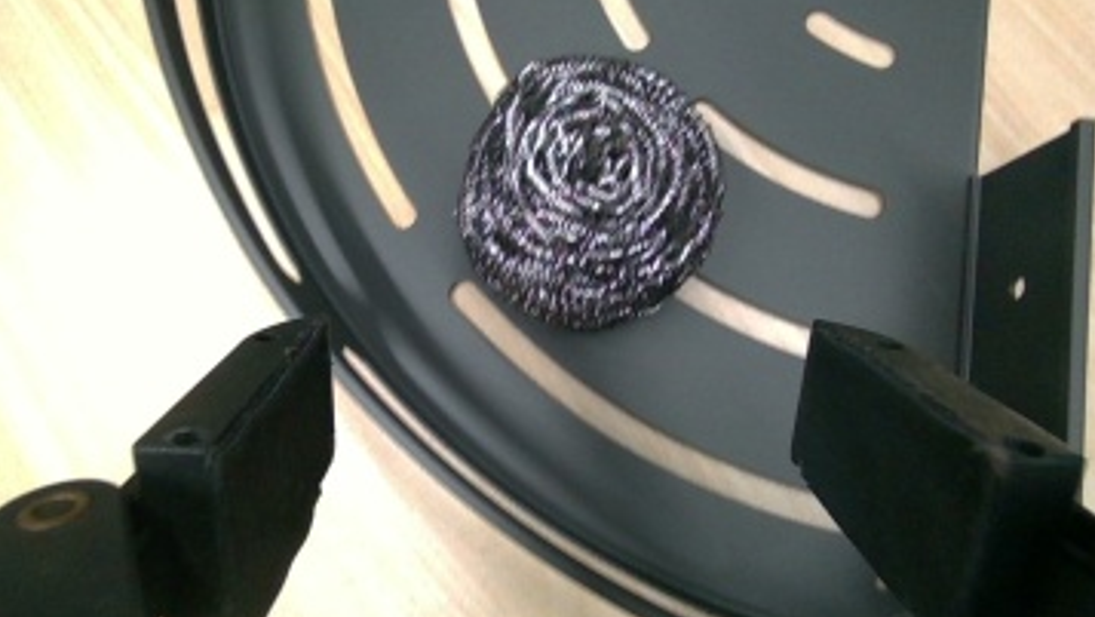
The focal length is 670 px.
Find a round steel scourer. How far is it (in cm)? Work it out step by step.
Position in the image: (593, 191)
Opposite edges: (564, 326), (620, 62)
Span in pixels = √((620 − 564)² + (326 − 62)²) = 270 px
True span ≈ 6.0 cm
Depth = focal length × true span / span in pixels = 670 × 6.0 / 270 = 14.9 cm
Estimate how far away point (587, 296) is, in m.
0.146
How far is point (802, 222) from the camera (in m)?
0.177
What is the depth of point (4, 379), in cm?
19.0
